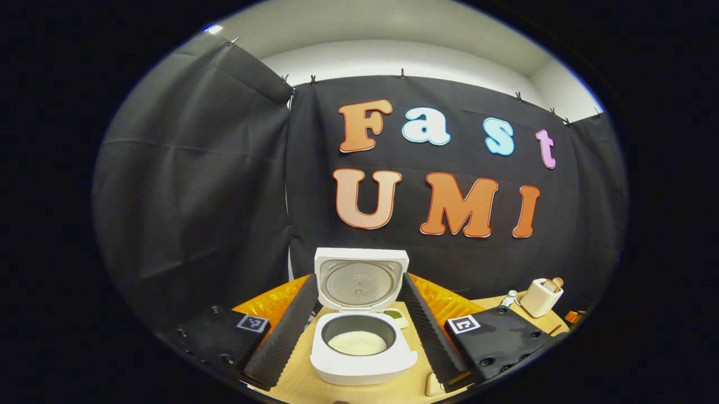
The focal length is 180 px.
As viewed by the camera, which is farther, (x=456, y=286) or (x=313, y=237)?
(x=313, y=237)

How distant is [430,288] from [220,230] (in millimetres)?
680

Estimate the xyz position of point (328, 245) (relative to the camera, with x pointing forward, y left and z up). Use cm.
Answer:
(93.3, 17.4, -26.4)

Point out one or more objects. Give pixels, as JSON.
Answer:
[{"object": "small bottle", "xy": [509, 297]}, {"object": "wooden table", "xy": [415, 387]}, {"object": "small sectioned dish", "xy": [396, 316]}, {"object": "rice cooker", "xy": [362, 353]}]

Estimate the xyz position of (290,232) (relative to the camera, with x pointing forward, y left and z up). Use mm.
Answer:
(960, 399, -192)

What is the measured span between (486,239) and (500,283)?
345 mm

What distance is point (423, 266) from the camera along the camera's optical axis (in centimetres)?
76.7

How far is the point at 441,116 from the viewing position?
2.372 feet

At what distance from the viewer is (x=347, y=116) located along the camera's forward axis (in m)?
0.831

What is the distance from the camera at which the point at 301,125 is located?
2.950 ft

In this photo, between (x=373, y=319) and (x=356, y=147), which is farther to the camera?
(x=356, y=147)

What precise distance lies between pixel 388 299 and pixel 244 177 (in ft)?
2.399

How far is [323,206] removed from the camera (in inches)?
36.34

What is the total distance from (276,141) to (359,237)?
2.348ft

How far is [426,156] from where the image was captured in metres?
0.749

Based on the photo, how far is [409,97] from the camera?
758 millimetres

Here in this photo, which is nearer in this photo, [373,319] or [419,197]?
[373,319]

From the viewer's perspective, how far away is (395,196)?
0.786 metres
